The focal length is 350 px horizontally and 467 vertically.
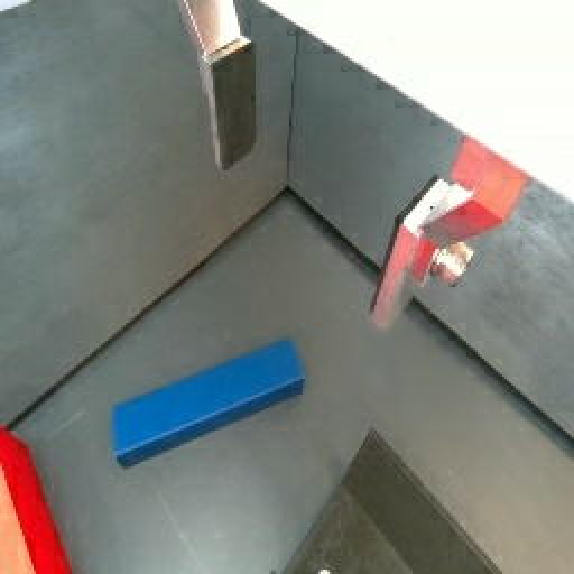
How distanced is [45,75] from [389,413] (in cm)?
35.0

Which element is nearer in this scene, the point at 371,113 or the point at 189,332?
the point at 189,332

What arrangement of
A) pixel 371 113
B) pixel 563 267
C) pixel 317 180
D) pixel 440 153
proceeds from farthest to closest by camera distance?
pixel 317 180 → pixel 371 113 → pixel 440 153 → pixel 563 267

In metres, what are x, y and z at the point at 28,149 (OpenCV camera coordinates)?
(-0.202, -0.084, 0.278)

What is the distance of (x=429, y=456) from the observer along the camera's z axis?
10.90 inches

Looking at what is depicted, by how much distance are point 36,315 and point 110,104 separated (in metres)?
0.149

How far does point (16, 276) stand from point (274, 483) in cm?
23.8

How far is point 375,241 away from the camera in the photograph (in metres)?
0.356

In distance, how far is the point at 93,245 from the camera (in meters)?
0.305

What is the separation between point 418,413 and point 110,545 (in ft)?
0.811

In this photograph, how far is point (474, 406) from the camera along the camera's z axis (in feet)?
0.971

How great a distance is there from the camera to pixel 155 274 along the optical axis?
13.15 inches

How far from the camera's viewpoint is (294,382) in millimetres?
284

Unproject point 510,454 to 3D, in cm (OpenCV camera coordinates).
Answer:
(18.4, 9.9, 27.8)

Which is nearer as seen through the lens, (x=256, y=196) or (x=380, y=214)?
(x=380, y=214)

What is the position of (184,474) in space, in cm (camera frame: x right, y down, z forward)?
(-7.3, 10.7, 26.9)

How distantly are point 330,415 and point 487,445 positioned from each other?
0.127 meters

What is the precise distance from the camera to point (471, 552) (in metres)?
0.215

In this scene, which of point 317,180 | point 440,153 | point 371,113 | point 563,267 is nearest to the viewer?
point 563,267

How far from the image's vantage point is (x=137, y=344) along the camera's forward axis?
321 mm

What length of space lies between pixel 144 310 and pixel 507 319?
32.8 centimetres

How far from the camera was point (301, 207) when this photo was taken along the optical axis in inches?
15.97

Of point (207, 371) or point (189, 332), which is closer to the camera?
point (207, 371)
